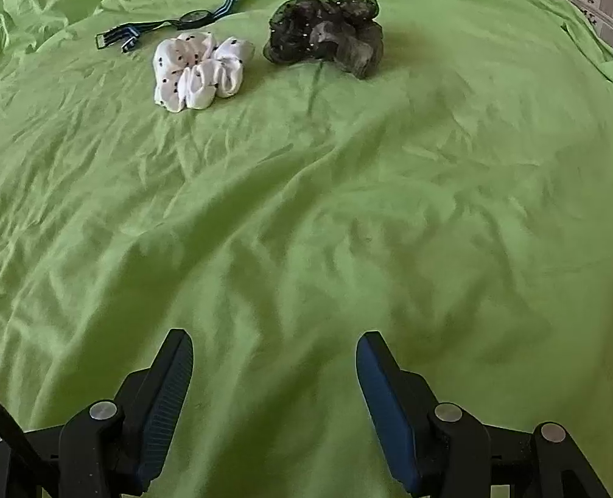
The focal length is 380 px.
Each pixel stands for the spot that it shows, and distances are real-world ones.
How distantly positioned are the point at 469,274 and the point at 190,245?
0.432 feet

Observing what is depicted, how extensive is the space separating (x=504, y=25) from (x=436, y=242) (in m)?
0.292

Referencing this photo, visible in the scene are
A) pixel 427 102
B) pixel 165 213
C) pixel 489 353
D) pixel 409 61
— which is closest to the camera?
pixel 489 353

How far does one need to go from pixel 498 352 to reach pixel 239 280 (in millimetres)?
116

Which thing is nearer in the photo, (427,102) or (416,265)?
(416,265)

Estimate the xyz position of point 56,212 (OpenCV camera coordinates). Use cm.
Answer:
(-16.5, -2.4, 20.7)

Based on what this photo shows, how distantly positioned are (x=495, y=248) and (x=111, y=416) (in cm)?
16.8

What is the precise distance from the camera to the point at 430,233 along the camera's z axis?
0.173m

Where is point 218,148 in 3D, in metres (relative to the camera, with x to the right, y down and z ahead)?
(-0.056, -0.064, 0.228)

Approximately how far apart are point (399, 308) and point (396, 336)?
13 mm

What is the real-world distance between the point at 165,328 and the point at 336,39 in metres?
0.218

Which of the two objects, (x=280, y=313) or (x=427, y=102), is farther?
(x=427, y=102)

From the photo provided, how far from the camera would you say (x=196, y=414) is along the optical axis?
12.9 cm

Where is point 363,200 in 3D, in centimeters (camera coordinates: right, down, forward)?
(2.9, -2.4, 18.8)

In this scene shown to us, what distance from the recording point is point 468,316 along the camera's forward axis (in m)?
0.144

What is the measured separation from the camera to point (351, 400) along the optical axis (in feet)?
0.420

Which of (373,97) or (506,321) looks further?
(373,97)

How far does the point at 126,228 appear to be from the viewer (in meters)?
0.194

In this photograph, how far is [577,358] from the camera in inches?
4.89

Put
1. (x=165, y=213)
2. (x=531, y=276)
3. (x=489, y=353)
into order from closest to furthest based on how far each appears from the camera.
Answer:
1. (x=489, y=353)
2. (x=531, y=276)
3. (x=165, y=213)

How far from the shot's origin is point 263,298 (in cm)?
15.9

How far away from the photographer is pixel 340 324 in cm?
14.8

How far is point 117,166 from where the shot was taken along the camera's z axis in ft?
0.750
